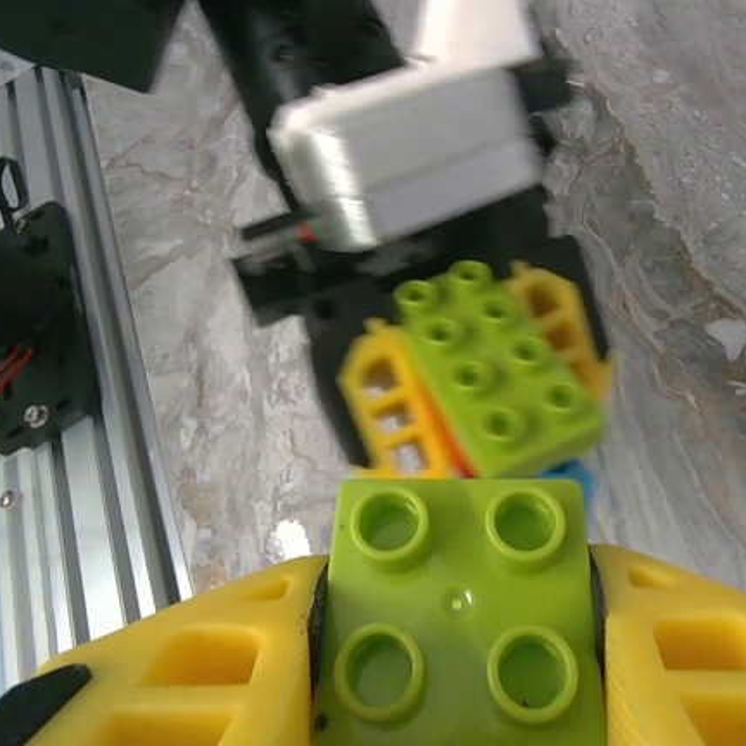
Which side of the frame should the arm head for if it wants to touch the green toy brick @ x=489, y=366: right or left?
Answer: right
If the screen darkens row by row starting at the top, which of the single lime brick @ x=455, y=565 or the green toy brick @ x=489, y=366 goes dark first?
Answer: the green toy brick
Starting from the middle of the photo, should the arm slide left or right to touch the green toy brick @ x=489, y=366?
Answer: right
